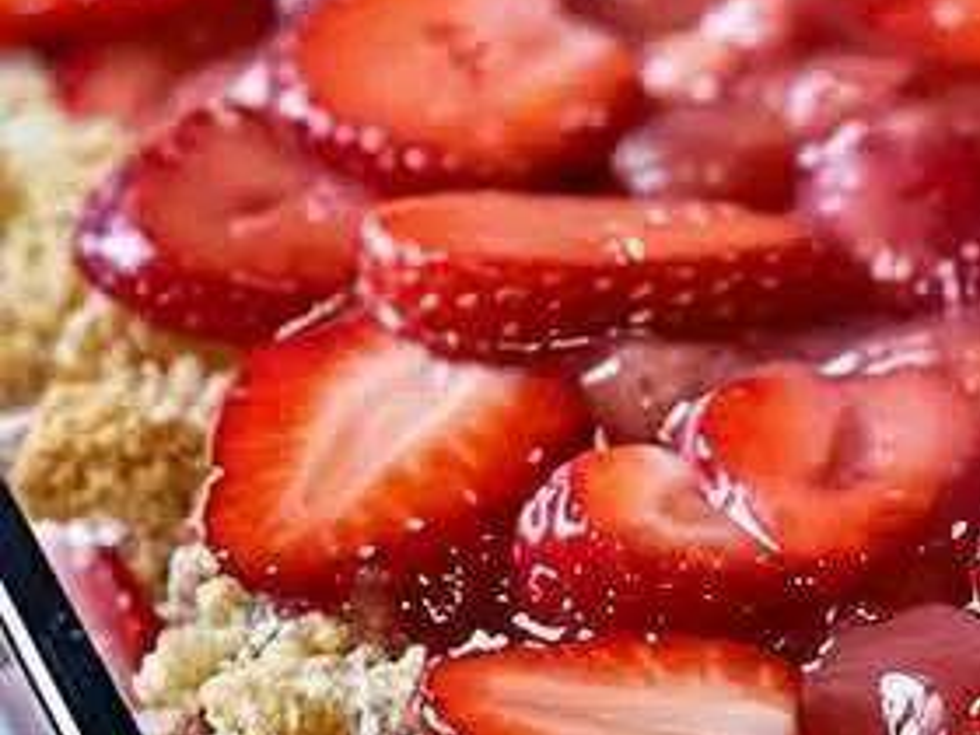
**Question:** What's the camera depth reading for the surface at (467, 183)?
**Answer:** Maybe 65.0 centimetres.

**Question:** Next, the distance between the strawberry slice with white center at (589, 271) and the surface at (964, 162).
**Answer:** Close to 3.5 centimetres.

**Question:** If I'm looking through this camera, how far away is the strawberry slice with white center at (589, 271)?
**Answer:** Maybe 63.0 centimetres.

